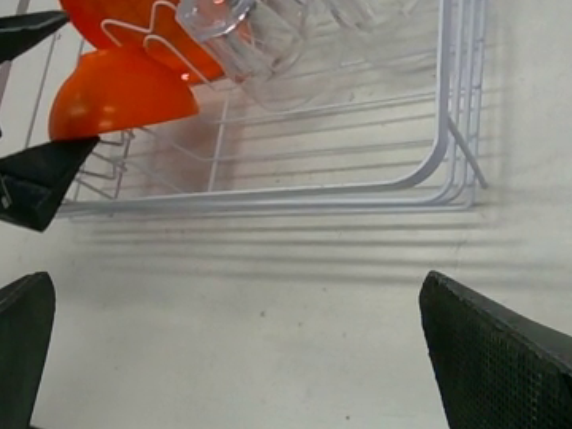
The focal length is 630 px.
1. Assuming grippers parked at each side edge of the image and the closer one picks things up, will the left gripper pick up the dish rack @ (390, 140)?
No
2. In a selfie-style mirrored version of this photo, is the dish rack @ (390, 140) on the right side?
No
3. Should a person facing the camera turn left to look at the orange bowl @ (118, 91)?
No
